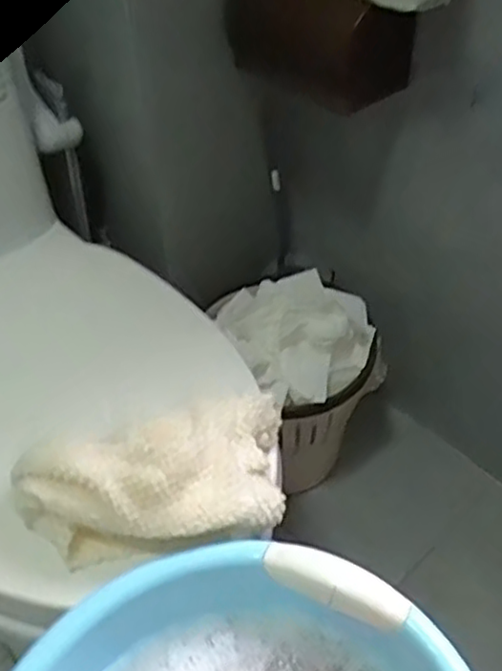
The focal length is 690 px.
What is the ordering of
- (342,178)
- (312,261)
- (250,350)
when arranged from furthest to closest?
(312,261) > (342,178) > (250,350)

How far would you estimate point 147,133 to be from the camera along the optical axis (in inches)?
37.44

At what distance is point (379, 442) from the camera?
1109 mm

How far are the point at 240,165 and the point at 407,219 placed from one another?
10.38 inches

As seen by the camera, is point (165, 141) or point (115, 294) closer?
point (115, 294)

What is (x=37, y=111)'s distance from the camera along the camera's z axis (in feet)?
2.929

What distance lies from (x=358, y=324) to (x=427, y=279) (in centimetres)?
20.6

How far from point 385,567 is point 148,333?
0.551m

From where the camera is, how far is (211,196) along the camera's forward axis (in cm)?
101.8

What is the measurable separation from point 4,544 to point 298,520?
579 mm

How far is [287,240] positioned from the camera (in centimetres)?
111.0

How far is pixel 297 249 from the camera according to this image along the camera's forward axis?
44.50 inches

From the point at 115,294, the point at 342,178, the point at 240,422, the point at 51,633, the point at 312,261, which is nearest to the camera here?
the point at 51,633

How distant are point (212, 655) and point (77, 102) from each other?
2.490 ft

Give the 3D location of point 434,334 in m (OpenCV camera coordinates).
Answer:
(0.306, -0.002, 1.128)

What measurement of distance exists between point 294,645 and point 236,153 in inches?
26.51

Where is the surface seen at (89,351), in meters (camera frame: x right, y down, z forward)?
(-0.178, 0.017, 0.768)

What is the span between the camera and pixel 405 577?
103.1 centimetres

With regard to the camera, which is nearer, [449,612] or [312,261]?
[449,612]

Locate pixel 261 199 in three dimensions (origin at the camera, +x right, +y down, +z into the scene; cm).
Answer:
(1.6, -20.5, 103.5)

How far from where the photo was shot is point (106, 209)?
105.3 cm

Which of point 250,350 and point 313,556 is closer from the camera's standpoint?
point 313,556

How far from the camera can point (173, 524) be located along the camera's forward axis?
531 mm
